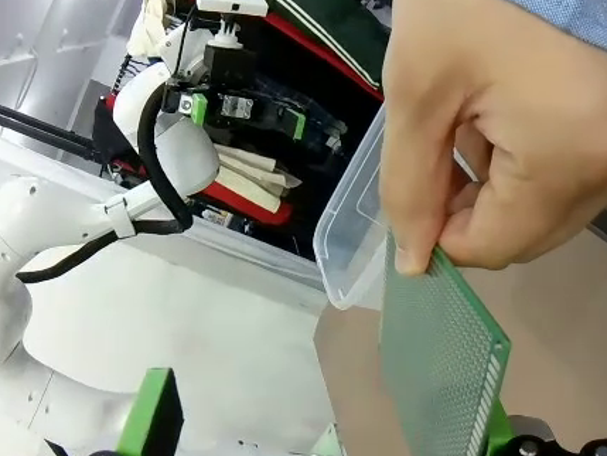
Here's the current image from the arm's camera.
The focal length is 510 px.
pixel <323, 36> or pixel <176, 295> nearer to camera Answer: pixel <323, 36>
Give the depth of pixel <74, 111> relative to the camera. Use m. Answer: 5.34
the depth at pixel <314, 102> (m)? Answer: 1.69
What's the distance from my viewpoint to pixel <572, 217> (m)? Answer: 0.13
For pixel <94, 0> and pixel <289, 394>, whose distance to the camera is larger? Answer: pixel <94, 0>
